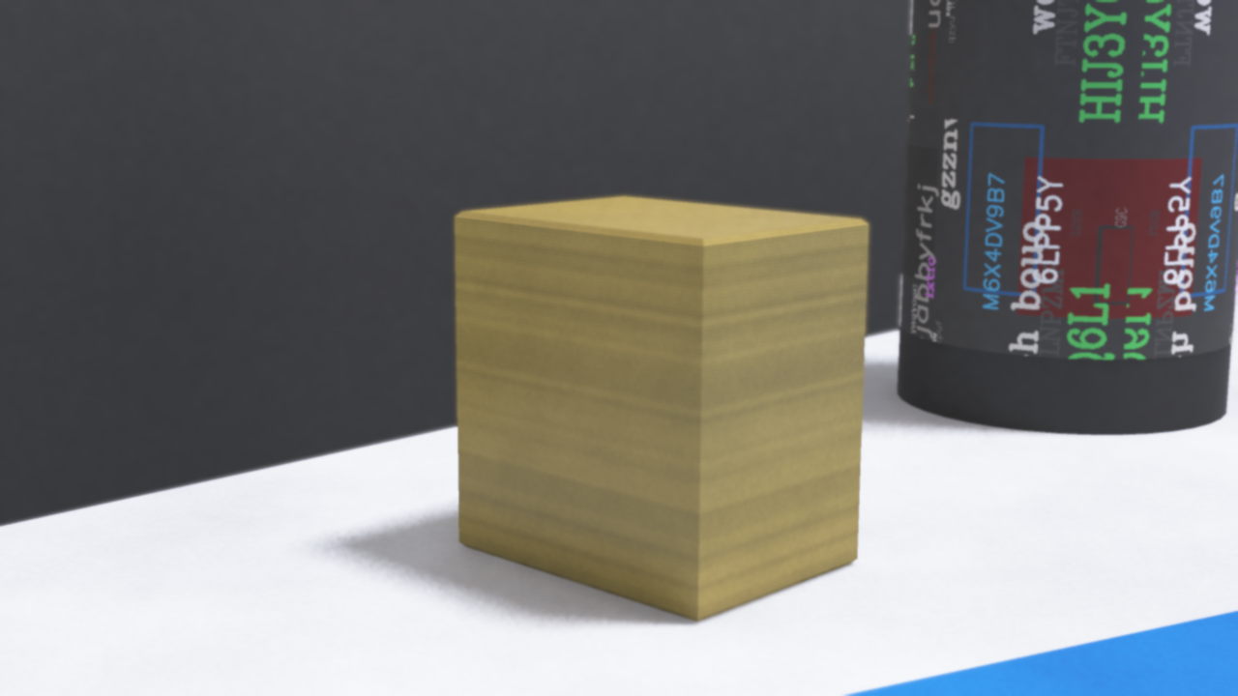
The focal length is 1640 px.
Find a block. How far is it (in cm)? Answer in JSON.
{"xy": [662, 395], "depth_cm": 21.3}
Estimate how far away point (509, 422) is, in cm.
23.4
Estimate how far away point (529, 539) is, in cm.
23.4
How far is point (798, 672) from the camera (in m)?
0.198
